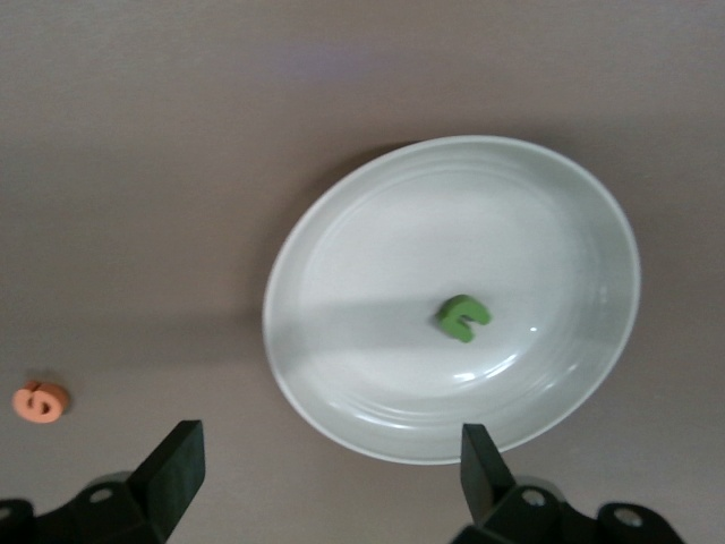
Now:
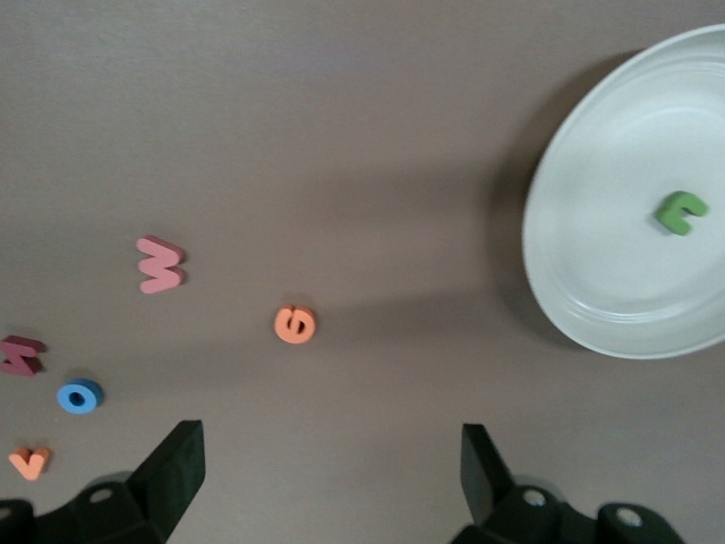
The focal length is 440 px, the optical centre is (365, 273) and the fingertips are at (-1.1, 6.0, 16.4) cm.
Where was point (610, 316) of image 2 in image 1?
[389, 412]
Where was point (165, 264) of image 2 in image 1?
out of view
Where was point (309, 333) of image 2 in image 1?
[55, 414]
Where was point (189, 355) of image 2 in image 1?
out of view
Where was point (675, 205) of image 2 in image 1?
[453, 312]
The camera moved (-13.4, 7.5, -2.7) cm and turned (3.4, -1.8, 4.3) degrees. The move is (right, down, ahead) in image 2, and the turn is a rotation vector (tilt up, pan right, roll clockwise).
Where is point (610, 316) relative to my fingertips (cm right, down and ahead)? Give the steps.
Same point in image 1: (389, 412)
Lens distortion: small
Corrected for the turn = (389, 412) rotated by (-3.4, 1.8, -4.3) degrees = (415, 439)
Parallax in x = 415 − 610 = -195 px
Pixels from centre = 415 − 365 = 50 px
Depth = (focal length × move right − pixels from centre × move ahead) / parallax = (440 × (-13.4) − 50 × (-2.7)) / (-195) = (-5896 − (-135)) / (-195) = -5761 / (-195) = 29.5 cm
Right of the camera ≈ 16.6 cm
Down from the camera ≈ 2.9 cm
From the fingertips = (right, down, depth) − fingertips = (16.6, 2.9, 29.5) − (-1.1, 6.0, 16.4) = (17.7, -3.1, 13.1) cm
Would closing now pinch that exact spot? no
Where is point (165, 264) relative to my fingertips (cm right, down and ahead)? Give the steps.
Same point in image 1: out of view, so can't triangulate
Depth ≈ 26.6 cm
Right of the camera = (x − centre x) × depth / focal length = (165 − 365) × 26.6 / 440 = -12.1 cm
Down from the camera = (y − centre y) × depth / focal length = (264 − 273) × 26.6 / 440 = -0.5 cm
From the fingertips = (right, down, depth) − fingertips = (-12.1, -0.5, 26.6) − (-1.1, 6.0, 16.4) = (-11.0, -6.5, 10.2) cm
Would closing now pinch that exact spot? no
